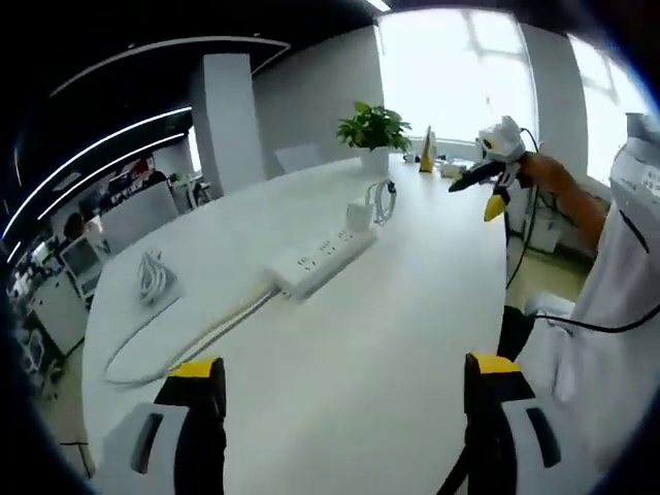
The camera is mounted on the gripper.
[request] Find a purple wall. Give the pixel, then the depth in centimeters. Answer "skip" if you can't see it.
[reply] skip
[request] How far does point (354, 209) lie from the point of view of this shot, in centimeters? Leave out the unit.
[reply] 36.2
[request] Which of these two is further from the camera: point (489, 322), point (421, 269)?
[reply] point (421, 269)
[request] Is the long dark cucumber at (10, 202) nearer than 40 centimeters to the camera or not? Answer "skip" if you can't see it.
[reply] skip
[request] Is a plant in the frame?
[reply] Yes.
